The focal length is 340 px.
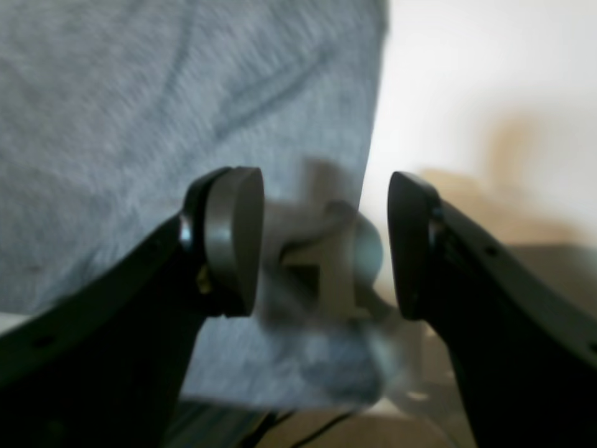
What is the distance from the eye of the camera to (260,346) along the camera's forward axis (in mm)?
180

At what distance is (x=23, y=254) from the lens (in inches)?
11.61

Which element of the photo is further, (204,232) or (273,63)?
(273,63)

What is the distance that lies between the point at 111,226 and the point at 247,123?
127mm

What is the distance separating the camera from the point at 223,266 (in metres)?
0.086

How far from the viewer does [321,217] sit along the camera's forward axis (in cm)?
16.8

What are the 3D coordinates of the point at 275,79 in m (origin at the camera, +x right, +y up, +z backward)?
(-0.011, 0.069, -0.166)

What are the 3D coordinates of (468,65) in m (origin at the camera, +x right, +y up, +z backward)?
(0.067, 0.063, -0.130)

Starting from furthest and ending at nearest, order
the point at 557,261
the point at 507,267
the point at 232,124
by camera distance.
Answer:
the point at 232,124
the point at 557,261
the point at 507,267

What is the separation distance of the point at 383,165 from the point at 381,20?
0.060 m

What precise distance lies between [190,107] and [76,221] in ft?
0.443

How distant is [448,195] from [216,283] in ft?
0.346

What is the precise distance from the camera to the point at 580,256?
12.6cm

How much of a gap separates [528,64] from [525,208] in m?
0.055

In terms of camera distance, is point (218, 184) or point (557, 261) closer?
point (218, 184)

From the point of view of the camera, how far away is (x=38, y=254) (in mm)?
285

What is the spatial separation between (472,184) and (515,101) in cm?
3.5

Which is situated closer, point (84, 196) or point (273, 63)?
point (273, 63)

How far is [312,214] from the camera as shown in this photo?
0.169m

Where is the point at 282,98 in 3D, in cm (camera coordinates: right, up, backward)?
(-0.8, 6.2, -16.9)

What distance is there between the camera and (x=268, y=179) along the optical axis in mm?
177

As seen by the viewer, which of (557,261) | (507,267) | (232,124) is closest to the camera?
(507,267)

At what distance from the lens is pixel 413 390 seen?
16.5 centimetres
